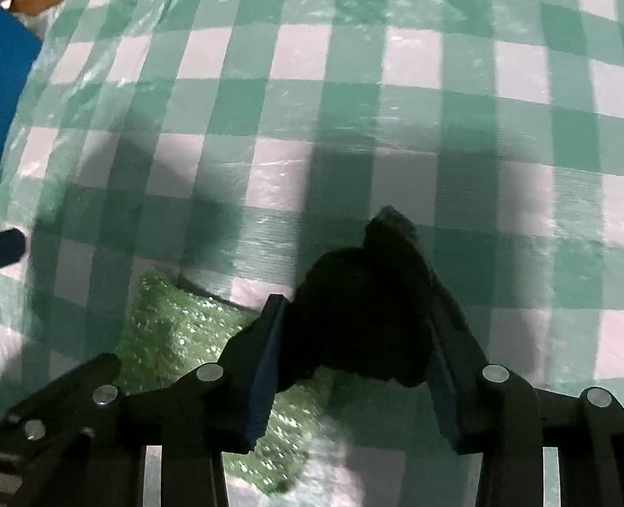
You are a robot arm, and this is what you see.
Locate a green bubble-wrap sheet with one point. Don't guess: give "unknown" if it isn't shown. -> 175,334
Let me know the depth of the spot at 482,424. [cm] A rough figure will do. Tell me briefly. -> About 6 centimetres.
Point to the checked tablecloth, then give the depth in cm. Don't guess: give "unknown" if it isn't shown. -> 427,100, 16 centimetres
